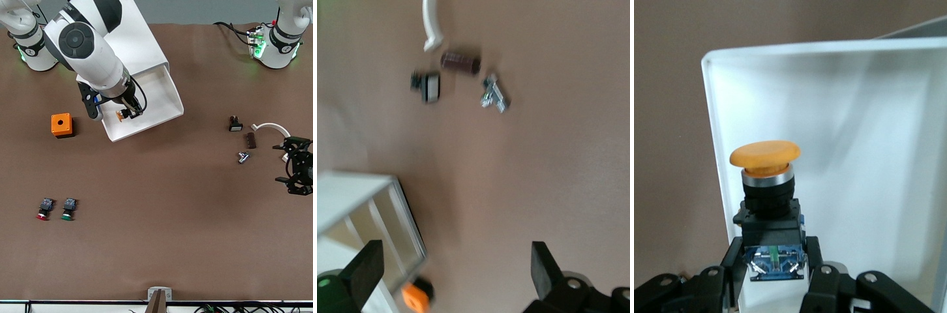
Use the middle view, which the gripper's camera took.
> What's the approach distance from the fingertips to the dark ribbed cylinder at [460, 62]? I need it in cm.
Something like 25.3cm.
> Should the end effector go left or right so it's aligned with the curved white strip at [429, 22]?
From what I can see, left.
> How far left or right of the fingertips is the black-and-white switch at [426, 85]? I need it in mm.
Just about 73mm left.
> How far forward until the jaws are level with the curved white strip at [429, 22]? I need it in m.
The curved white strip at [429, 22] is 0.263m ahead.
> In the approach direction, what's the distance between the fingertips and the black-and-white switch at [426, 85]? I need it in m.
About 0.299m, forward only.
